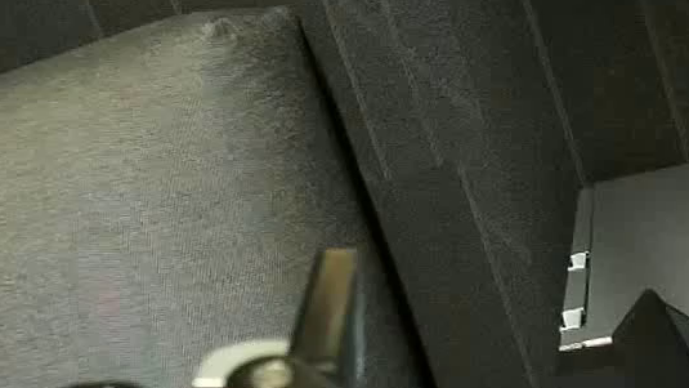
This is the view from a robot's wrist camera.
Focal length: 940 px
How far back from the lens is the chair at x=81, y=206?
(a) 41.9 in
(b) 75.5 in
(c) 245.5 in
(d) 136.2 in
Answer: (a) 41.9 in
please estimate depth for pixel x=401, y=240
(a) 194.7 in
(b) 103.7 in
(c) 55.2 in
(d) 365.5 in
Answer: (c) 55.2 in
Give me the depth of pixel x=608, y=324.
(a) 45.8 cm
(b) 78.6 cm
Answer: (b) 78.6 cm
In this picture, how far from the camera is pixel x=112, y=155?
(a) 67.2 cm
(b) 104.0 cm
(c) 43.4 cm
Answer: (b) 104.0 cm
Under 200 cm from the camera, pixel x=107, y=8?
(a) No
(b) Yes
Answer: (b) Yes
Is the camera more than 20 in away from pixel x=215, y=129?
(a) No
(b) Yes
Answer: (b) Yes
